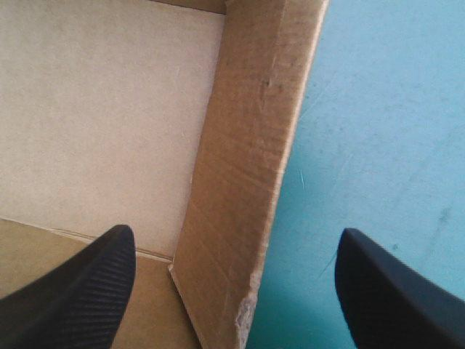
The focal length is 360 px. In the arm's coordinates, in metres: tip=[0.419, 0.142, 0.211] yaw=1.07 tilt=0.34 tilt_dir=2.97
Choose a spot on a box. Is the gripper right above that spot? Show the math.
Box: pixel (149, 113)
Spot straight below the gripper: (253, 197)
Offset right in the image ≈ -0.073 m
Offset up in the image ≈ 0.056 m
Image right, in the arm's axes = (cos(yaw), sin(yaw)) = (cos(1.07), sin(1.07)) = (0.480, 0.877)
Image up, in the arm's axes = (-sin(yaw), cos(yaw)) = (-0.877, 0.480)
Move = offset right × image right + offset up × image up = -0.073 × (0.480, 0.877) + 0.056 × (-0.877, 0.480) = (-0.084, -0.037) m
Target = tip + move = (0.419, 0.142) + (-0.084, -0.037) = (0.335, 0.105) m
Length of the move = √((-0.084)² + (-0.037)²) = 0.092 m
Lined up (within 0.02 m)? 0.092 ≥ 0.02, so no
